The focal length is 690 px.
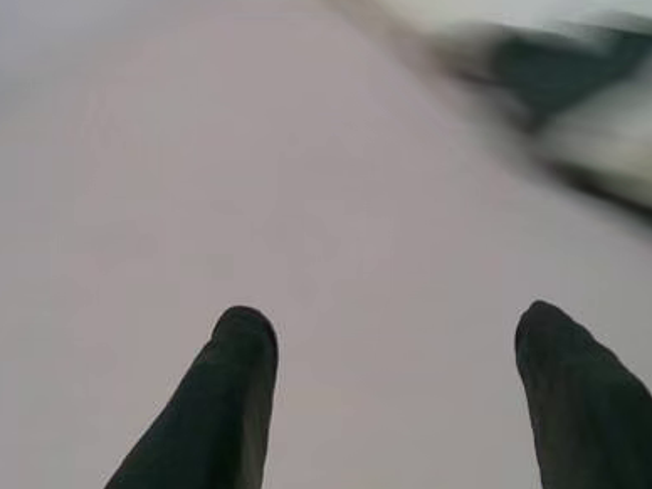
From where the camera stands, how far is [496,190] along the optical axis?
34.7 cm

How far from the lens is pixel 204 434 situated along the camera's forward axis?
7.2 centimetres

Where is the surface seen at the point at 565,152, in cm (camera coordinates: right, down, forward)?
(11.3, -4.4, 32.0)

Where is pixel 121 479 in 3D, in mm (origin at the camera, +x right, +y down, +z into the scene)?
(-20, 23, 69)

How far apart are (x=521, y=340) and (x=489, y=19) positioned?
30.8 cm

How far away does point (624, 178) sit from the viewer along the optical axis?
0.310 metres

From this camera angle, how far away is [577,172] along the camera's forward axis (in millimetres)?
332

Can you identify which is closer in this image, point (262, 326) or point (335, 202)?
point (262, 326)

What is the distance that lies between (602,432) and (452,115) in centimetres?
34.4

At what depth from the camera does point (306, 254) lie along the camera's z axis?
1.220 ft

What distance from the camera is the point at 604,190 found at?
1.046 ft

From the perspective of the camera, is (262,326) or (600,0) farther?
(600,0)

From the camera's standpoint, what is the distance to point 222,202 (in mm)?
436

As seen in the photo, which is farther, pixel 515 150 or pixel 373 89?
pixel 373 89

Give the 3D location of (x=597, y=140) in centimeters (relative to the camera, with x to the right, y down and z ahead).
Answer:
(12.2, -4.7, 30.3)

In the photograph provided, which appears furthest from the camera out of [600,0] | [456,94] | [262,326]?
[456,94]

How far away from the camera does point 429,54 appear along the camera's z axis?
0.409m

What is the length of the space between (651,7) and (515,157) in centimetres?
9.6

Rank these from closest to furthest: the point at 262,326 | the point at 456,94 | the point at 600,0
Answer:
1. the point at 262,326
2. the point at 600,0
3. the point at 456,94

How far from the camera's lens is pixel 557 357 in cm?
9.0

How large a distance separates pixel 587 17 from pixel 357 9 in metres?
0.220

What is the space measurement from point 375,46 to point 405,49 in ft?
0.121
